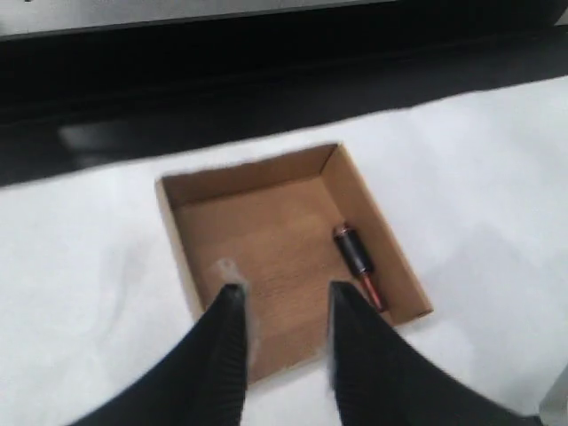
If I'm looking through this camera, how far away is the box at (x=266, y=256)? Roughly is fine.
36 centimeters
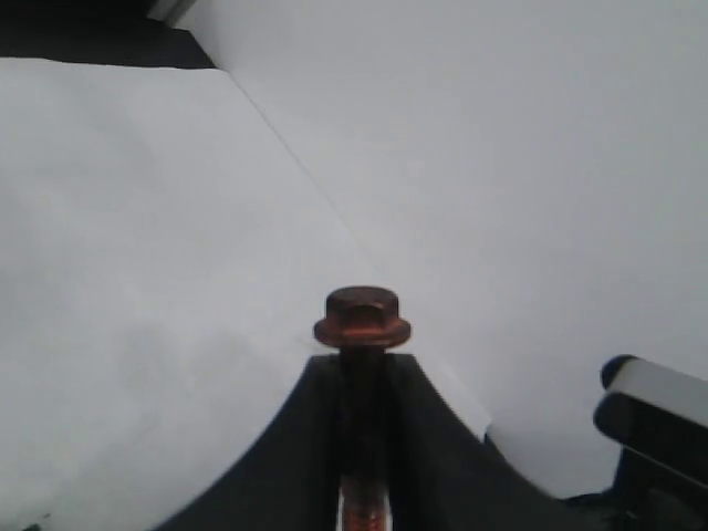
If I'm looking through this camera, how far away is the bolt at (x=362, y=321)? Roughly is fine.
11 centimeters
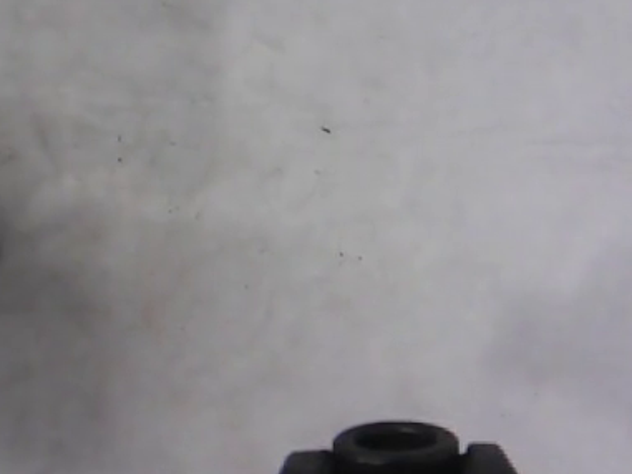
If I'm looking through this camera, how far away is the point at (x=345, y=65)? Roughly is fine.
25 centimeters
